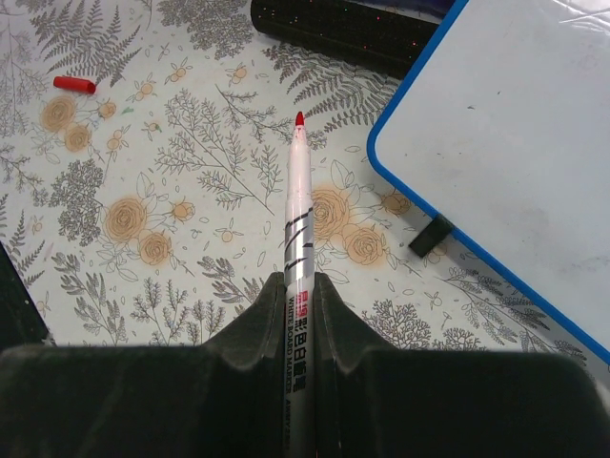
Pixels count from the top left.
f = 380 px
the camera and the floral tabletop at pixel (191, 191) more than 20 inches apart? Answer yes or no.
No

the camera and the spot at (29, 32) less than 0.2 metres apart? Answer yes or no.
No

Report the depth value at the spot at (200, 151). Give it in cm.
32.2 centimetres

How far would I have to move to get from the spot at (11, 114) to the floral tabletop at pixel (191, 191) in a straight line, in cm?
23.4 centimetres

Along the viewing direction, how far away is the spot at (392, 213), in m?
0.274 metres

